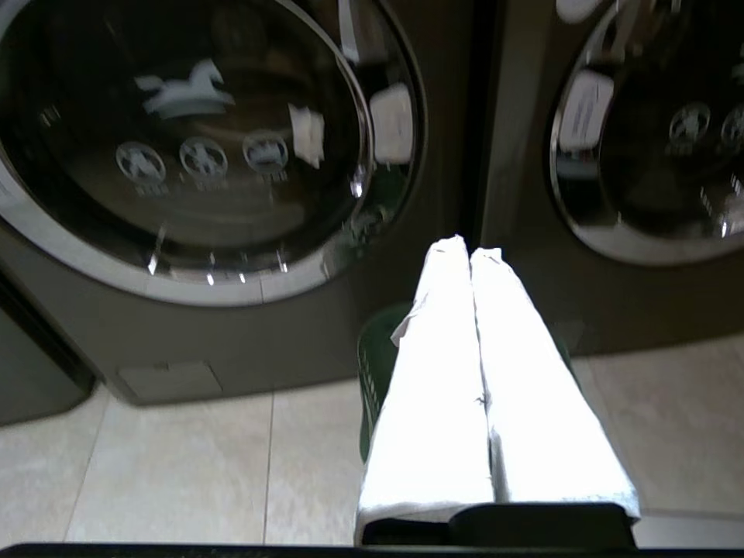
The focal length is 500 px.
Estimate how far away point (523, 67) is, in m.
0.600
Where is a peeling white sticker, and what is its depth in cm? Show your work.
Location: (592, 91)
Edges: (573, 149), (596, 74)
Size in pixels = √((596 - 573)² + (149 - 74)²) = 78 px
True size ≈ 10.0 cm
Distance from the camera = focal length · true size / size in pixels = 500 · 10.0 / 78 = 64.1 cm
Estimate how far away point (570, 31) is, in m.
0.562
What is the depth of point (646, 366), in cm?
108.4
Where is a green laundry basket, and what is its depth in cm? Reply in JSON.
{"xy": [375, 347], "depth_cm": 81.4}
